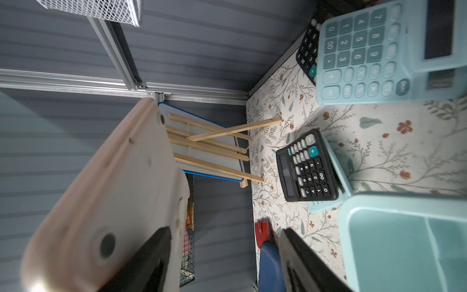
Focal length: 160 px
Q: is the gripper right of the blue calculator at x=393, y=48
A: no
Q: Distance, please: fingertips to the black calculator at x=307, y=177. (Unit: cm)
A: 27.6 centimeters
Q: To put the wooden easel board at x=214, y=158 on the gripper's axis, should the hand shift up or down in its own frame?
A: down
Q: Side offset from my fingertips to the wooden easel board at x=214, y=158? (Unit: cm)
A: 3.9 centimeters to the left
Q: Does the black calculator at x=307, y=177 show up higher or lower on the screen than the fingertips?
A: higher
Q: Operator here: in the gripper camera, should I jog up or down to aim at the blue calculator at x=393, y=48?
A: up
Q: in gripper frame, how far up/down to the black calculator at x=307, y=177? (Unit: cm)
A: 11.1 centimeters down
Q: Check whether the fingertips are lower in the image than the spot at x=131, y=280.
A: no
